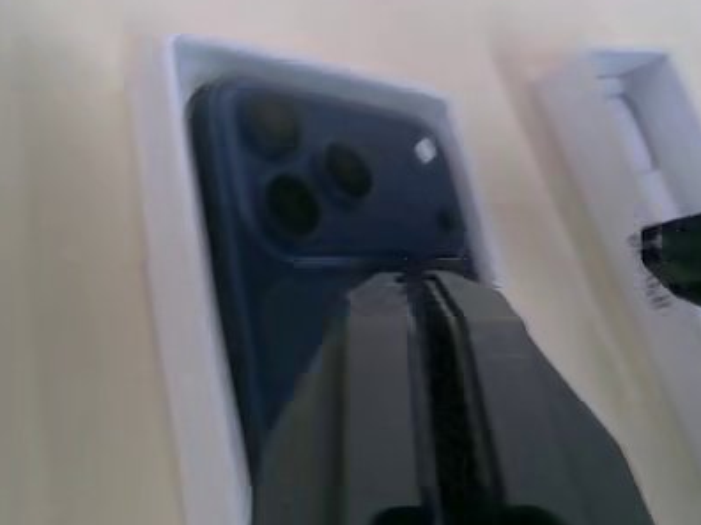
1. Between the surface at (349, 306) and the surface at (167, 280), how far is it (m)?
~0.064 metres
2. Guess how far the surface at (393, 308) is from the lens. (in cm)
~8.4 centimetres
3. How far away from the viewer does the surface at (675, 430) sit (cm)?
~25.3 centimetres
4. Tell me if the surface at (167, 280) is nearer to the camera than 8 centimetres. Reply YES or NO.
NO
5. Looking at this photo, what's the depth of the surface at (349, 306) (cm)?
~8.4 centimetres
